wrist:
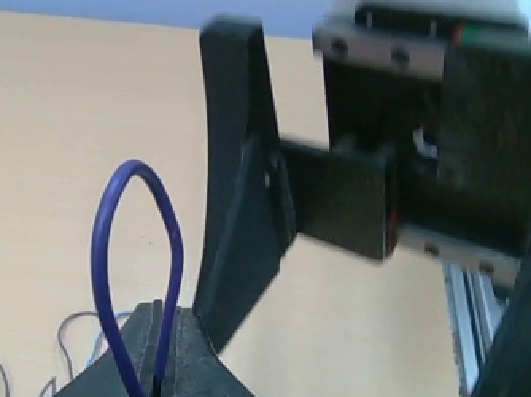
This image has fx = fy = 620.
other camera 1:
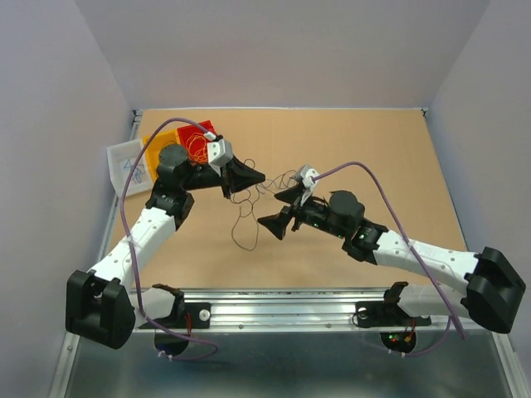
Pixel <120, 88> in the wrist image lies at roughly 68.4 cm from the camera.
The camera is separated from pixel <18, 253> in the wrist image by 50.9 cm.
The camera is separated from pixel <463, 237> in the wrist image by 23.6 cm.
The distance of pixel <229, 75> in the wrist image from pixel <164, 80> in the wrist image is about 51.4 cm.
